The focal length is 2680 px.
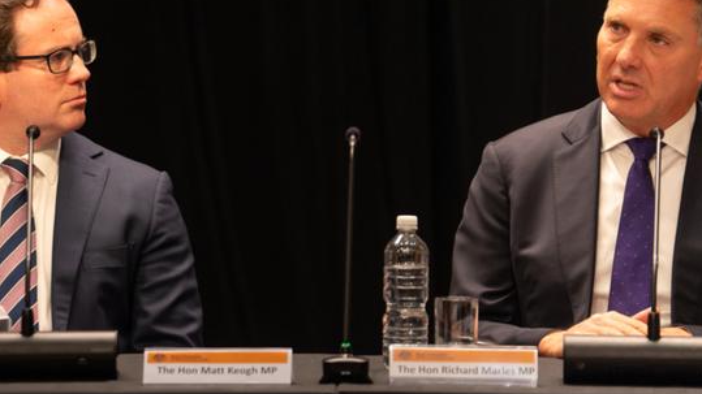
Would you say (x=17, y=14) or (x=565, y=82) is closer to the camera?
(x=17, y=14)

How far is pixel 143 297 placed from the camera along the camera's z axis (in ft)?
21.5

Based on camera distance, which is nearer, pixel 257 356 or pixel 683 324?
pixel 257 356

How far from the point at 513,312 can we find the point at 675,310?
1.57 feet

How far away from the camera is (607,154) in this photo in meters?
6.64

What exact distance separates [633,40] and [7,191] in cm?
156

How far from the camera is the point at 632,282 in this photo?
631 centimetres

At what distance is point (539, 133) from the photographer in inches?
268

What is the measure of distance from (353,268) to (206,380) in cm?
459

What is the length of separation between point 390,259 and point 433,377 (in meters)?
1.78

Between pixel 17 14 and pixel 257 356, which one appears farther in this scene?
pixel 17 14

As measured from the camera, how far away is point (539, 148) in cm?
670

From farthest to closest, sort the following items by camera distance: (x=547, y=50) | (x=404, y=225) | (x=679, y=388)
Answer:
(x=547, y=50) → (x=404, y=225) → (x=679, y=388)

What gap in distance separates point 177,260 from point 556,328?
959mm

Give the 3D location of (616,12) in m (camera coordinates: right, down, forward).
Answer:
(0.64, -0.45, 6.51)

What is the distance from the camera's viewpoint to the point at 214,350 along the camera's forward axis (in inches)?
178

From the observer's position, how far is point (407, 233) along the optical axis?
18.0 feet

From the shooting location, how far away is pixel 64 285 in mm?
6338

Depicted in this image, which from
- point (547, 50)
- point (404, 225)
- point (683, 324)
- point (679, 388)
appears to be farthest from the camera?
point (547, 50)

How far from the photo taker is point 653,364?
14.7 ft

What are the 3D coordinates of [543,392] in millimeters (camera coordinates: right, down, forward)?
(308, 313, 4300)

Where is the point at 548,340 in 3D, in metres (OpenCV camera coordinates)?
(0.43, 0.31, 5.82)

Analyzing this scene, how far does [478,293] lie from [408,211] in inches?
90.5
